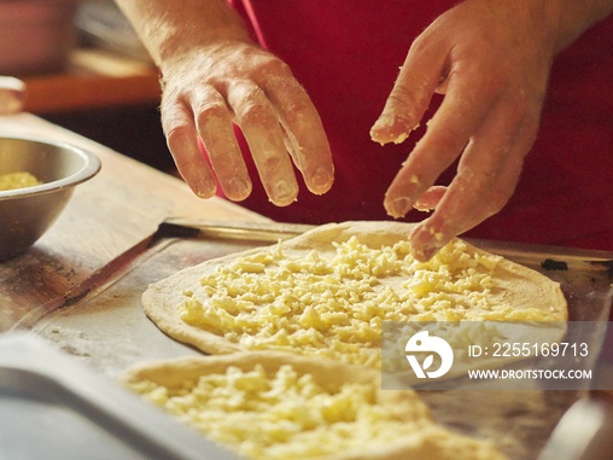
Relative to the camera, the cheese-topped flatbread seen at (x=345, y=295) sits at a depth of 103.2 cm.
The picture puts the surface at (x=473, y=115) at a depth of 98.2 cm.
Seen from the camera, the surface at (x=285, y=0) lies at a depth of 128.2 cm.
